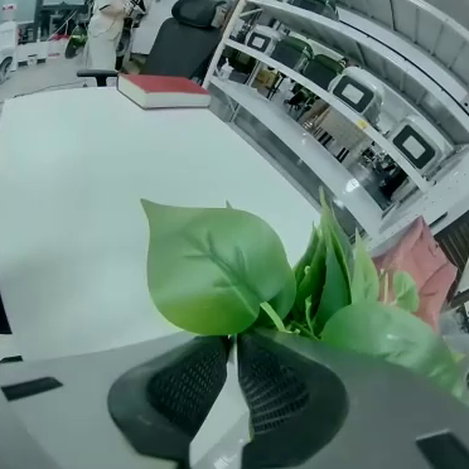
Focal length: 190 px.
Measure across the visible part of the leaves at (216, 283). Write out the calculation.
Real span ~ 6.6 cm
Opposite edges: (215, 334), (220, 208)
Span in the image = sqrt((220 - 215)**2 + (334 - 208)**2) = 126 px
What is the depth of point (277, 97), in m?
4.384
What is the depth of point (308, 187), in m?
1.968
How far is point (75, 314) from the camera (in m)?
0.158
